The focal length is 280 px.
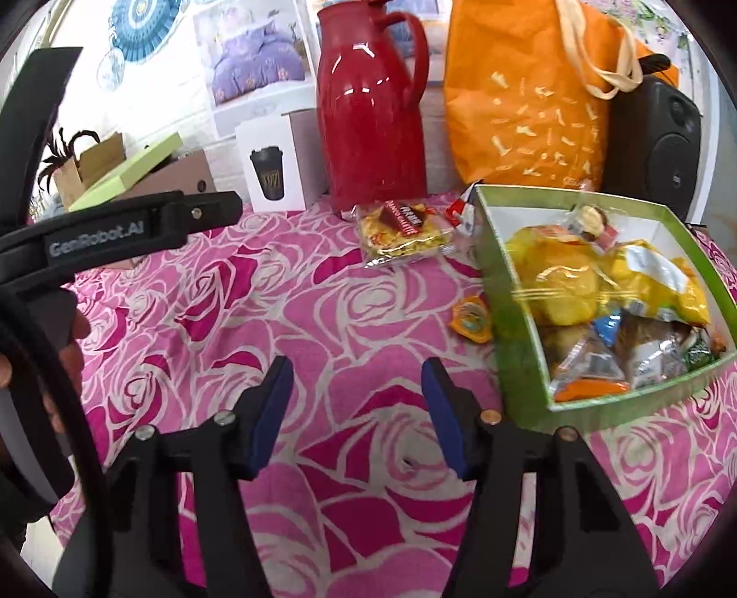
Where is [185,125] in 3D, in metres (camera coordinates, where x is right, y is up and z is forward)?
(-0.347, 0.336, 0.429)

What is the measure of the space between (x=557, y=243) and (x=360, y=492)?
0.574 ft

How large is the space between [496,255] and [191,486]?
0.861 feet

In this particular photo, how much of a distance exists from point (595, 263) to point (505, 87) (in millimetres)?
253

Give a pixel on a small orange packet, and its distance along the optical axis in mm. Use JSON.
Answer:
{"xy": [470, 320], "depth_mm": 190}

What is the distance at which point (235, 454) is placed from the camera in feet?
0.209

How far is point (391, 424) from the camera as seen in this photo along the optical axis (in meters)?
0.157

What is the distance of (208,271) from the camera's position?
1.003ft

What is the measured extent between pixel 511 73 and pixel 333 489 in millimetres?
414

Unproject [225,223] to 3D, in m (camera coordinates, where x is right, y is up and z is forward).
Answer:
(-0.066, 0.033, 0.130)

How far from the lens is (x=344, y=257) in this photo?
0.932 feet

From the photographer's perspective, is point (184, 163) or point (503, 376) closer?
point (503, 376)

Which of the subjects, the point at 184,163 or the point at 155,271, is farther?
the point at 184,163

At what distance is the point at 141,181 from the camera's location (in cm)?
33.8

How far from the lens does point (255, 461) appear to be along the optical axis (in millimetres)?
65

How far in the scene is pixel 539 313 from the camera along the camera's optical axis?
128 mm

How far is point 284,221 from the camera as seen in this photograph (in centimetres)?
36.4

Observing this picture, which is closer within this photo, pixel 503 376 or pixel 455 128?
pixel 503 376

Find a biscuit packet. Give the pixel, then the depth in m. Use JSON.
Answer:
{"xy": [406, 230], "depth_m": 0.257}
